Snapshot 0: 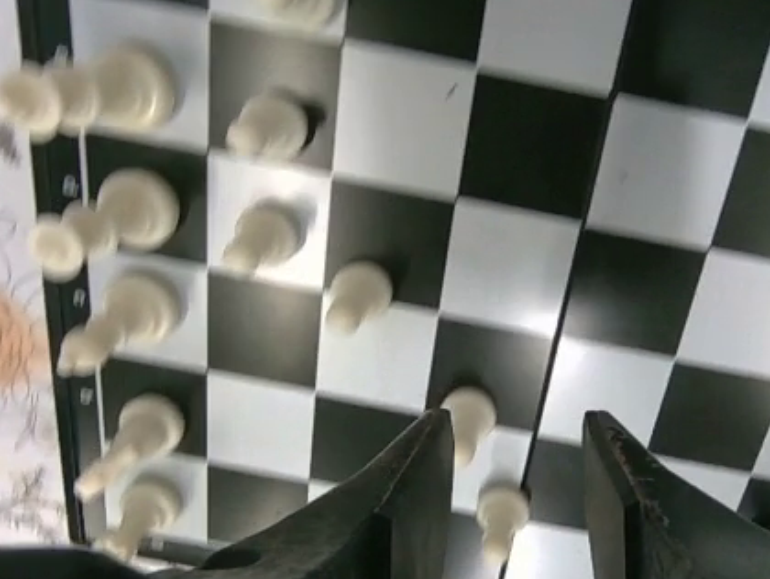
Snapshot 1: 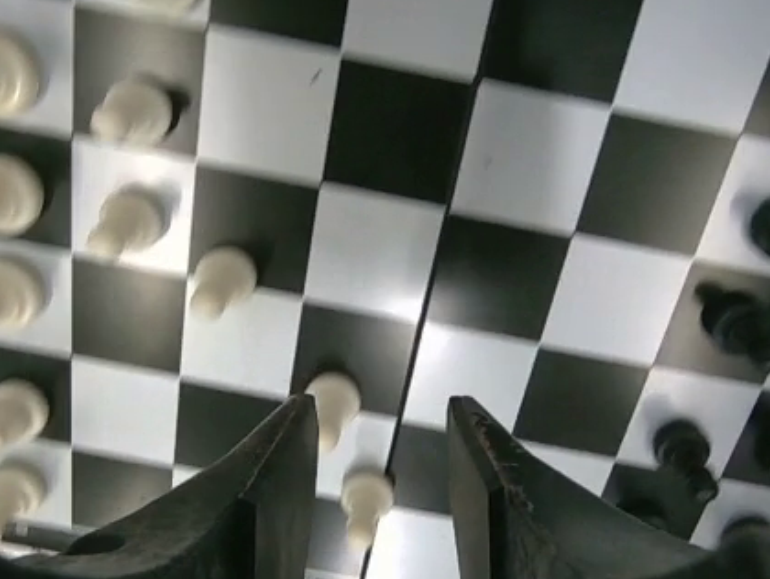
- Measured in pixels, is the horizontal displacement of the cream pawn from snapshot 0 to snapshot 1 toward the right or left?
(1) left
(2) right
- (1)
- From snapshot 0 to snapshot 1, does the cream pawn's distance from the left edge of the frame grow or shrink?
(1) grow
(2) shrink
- (2)
